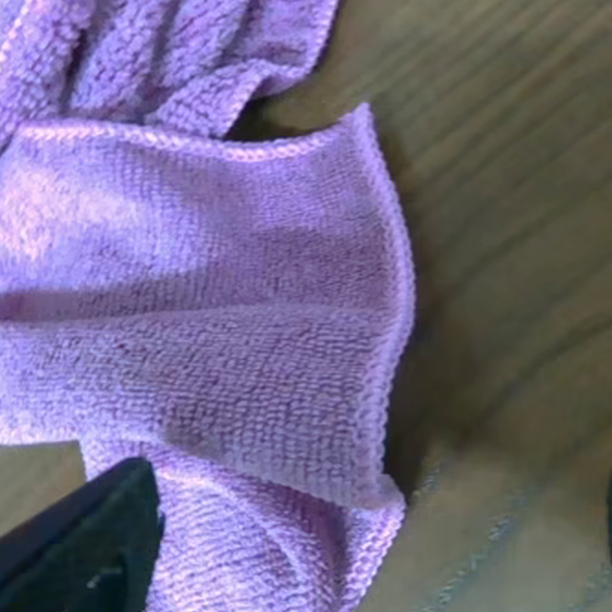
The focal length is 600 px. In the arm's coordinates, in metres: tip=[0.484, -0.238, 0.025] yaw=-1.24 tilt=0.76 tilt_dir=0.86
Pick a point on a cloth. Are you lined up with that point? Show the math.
Cloth: at (146, 271)
Spot straight below the gripper: (397, 495)
Gap right in the image ~ -0.063 m
Gap up in the image ~ 0.046 m
Image right, in the arm's axes = (cos(yaw), sin(yaw)) = (cos(-1.24), sin(-1.24)) = (0.325, -0.946)
Image up, in the arm's axes = (-sin(yaw), cos(yaw)) = (0.946, 0.325)
Move = gap right * image right + gap up * image up = -0.063 * (0.325, -0.946) + 0.046 * (0.946, 0.325) = (0.023, 0.075) m
New position = tip + move = (0.484, -0.238) + (0.023, 0.075) = (0.507, -0.163) m
Distance to move = sqrt(0.023**2 + 0.075**2) = 0.078 m
Lined up (within 0.02 m)? 0.078 >= 0.02, so no
